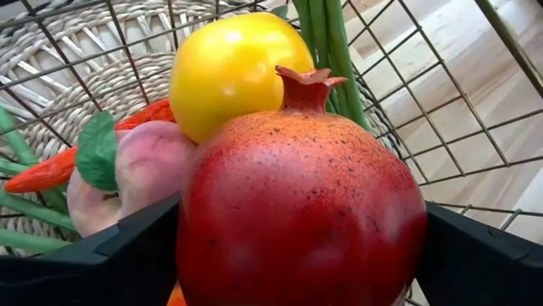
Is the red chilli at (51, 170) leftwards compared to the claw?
yes

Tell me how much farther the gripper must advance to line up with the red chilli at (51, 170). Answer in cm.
5.0

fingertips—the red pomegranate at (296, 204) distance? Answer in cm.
4.5

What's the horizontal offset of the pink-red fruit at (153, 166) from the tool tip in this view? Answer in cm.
left 6.4

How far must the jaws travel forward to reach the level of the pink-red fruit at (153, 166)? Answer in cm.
1.8

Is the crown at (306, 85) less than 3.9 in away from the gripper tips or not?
yes

